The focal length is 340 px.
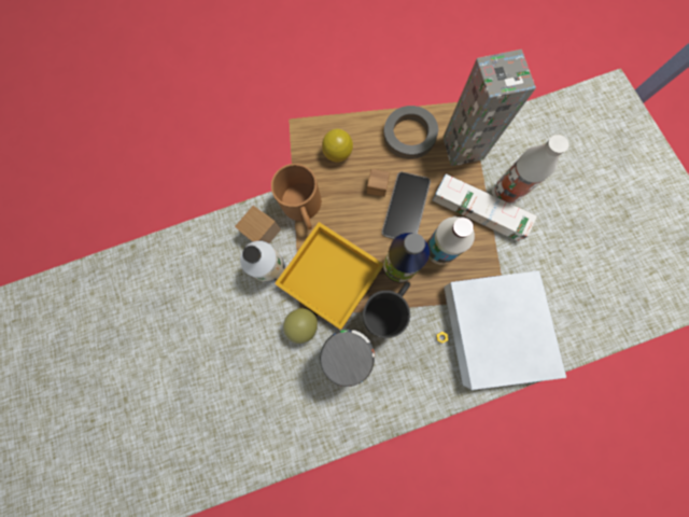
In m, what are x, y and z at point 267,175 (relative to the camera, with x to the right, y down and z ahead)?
(-0.398, -0.431, 1.760)

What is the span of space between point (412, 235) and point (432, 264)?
20.4 cm

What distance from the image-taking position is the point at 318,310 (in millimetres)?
653

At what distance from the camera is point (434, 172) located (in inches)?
28.94

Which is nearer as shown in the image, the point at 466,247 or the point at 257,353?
the point at 466,247

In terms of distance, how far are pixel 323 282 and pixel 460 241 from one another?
10.91 inches

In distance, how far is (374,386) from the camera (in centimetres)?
65.1

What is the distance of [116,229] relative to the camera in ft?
5.679

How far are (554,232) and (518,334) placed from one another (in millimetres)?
243

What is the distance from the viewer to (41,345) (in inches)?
27.30

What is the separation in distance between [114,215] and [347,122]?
5.053ft

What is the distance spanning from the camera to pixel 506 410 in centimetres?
148.2

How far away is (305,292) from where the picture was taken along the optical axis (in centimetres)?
69.0

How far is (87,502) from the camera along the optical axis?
629 mm

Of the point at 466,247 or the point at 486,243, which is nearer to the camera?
the point at 466,247

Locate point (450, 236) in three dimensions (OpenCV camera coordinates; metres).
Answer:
(0.178, -0.037, 0.573)

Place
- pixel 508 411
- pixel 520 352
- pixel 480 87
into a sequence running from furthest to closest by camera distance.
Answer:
1. pixel 508 411
2. pixel 520 352
3. pixel 480 87

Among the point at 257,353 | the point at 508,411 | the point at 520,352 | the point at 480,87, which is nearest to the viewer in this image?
the point at 480,87

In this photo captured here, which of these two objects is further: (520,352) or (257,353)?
(257,353)

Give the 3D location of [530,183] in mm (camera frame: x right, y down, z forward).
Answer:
(332, -134, 608)

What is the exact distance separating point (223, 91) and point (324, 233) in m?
1.580

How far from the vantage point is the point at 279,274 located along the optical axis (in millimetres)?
667

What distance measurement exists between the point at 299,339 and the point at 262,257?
0.164 meters
